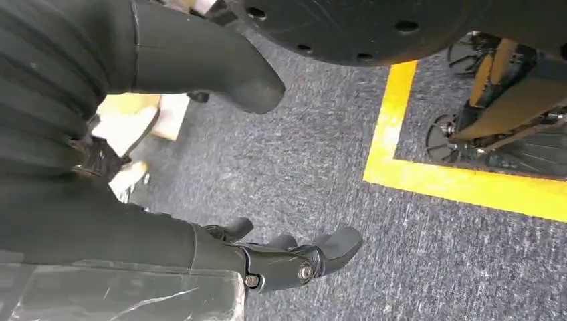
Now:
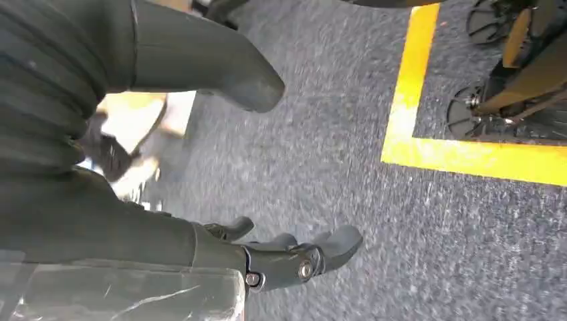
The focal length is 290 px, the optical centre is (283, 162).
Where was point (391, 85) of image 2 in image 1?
[376, 106]
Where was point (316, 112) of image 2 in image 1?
[304, 127]
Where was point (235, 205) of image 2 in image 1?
[221, 215]
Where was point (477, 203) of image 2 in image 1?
[450, 227]
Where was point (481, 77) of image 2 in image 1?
[459, 105]
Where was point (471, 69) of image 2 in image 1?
[451, 97]
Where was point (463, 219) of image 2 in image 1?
[437, 242]
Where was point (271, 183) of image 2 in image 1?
[257, 195]
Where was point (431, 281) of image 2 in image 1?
[405, 301]
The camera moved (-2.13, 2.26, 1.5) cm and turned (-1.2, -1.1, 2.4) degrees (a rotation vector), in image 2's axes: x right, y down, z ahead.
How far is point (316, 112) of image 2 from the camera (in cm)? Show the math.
Same point in image 1: (304, 127)
Lens distortion: small
With the camera's turn undone = (304, 127) rotated by (1.2, 1.1, -2.4) degrees = (308, 120)
Disparity in x = 308 - 316 = -8 px, too small to triangulate
Depth ~ 80.9 cm
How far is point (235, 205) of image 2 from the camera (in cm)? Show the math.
Same point in image 1: (221, 215)
Lens distortion: small
With the camera's turn undone = (221, 215) rotated by (1.2, 1.1, -2.4) degrees = (229, 211)
Disparity in x = 229 - 235 = -6 px, too small to triangulate
Depth ~ 97.1 cm
